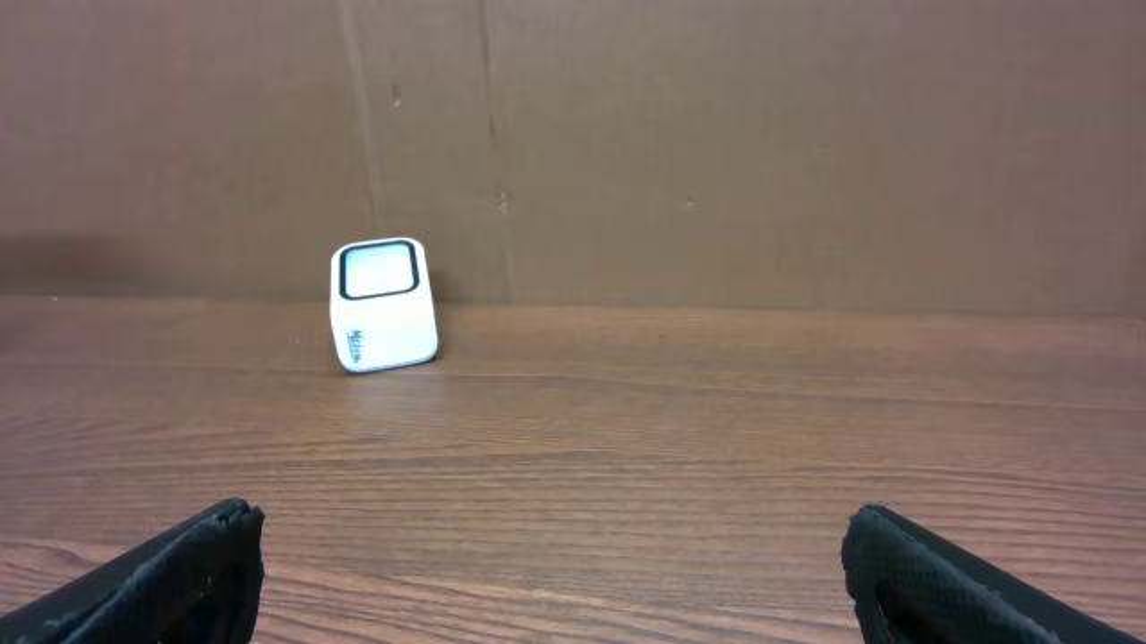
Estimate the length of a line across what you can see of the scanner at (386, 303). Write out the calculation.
Real size: about 9.1 cm
Opposite edges: (330, 312), (433, 297)
Apparent size = sqrt((433 - 330)^2 + (312 - 297)^2) = 104 px
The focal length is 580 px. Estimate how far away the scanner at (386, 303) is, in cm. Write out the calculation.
Distance from the camera = focal length * real size / apparent size = 580 * 9.1 / 104 = 50.8 cm
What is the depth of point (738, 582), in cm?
30.6
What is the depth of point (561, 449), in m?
0.417
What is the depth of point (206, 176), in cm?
67.0
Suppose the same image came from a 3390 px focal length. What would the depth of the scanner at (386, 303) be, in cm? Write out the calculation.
Distance from the camera = focal length * real size / apparent size = 3390 * 9.1 / 104 = 296.6 cm
